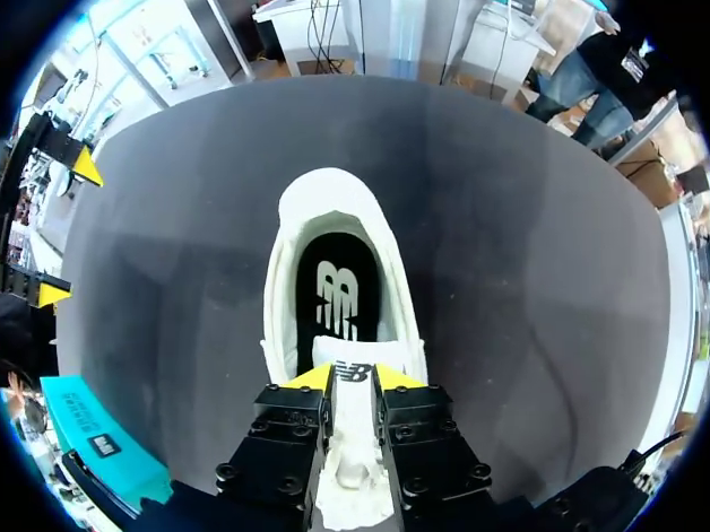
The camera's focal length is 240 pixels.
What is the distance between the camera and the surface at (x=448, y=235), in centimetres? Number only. 21.9
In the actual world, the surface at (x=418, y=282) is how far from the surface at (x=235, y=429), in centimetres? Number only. 24.7
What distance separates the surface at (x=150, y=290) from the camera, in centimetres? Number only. 23.0
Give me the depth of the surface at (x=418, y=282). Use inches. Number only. 8.3
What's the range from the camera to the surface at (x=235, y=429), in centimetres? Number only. 18.9
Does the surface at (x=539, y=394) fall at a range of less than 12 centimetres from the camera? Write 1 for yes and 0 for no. 0
